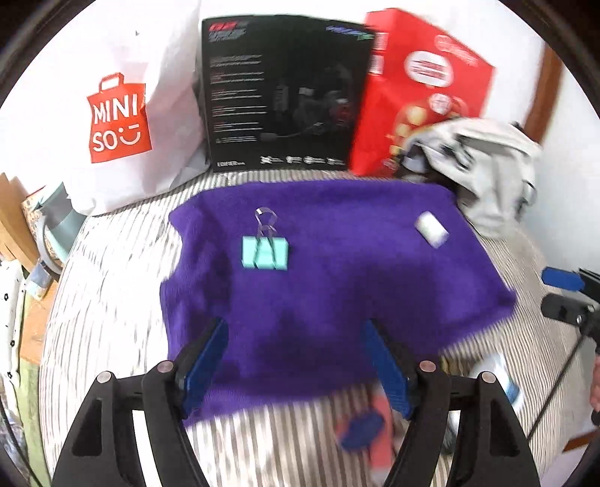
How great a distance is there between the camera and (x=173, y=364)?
72 mm

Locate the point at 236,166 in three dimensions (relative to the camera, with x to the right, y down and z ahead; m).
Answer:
(-0.089, -0.137, 0.313)

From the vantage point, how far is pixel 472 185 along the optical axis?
23.2 centimetres

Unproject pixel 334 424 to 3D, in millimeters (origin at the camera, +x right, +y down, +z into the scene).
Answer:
(30, 128, 144)

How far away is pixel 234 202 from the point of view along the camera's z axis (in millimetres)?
240

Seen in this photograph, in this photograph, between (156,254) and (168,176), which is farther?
(168,176)

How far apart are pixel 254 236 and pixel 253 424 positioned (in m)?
0.180

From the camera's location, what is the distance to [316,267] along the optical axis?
22.4 cm

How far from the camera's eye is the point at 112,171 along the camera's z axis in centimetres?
19.7

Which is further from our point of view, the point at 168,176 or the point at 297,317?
the point at 168,176

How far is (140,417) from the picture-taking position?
127 mm

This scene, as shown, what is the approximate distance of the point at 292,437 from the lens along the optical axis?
13.6cm

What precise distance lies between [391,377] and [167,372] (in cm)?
8.4

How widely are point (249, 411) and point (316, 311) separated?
4.05 inches

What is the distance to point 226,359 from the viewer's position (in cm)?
16.1

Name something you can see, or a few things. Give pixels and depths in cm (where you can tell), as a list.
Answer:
- red bag [420, 86]: 20.8 cm
- teal binder clip [265, 253]: 21.5 cm
- blue cap [362, 431]: 11.7 cm
- purple cloth [319, 270]: 22.3 cm
- blue label [512, 392]
- black box [285, 94]: 23.4 cm

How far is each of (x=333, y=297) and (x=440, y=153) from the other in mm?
249

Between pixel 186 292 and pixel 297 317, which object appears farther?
pixel 297 317
